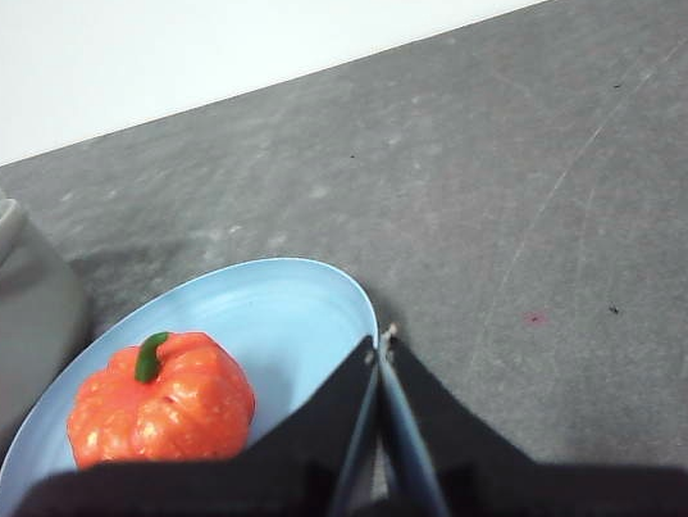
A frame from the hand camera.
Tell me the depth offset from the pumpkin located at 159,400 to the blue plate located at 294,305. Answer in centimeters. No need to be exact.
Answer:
How much farther the blue plate located at 294,305 is than the pumpkin located at 159,400 from the camera: 11 centimeters.
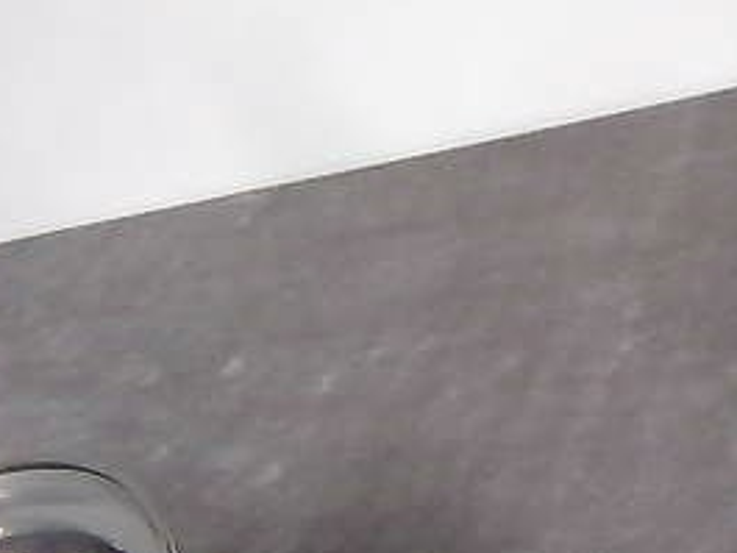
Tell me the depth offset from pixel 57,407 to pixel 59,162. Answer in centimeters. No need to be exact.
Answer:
How much farther pixel 59,162 is than pixel 57,407 from the camera: 18 centimeters.
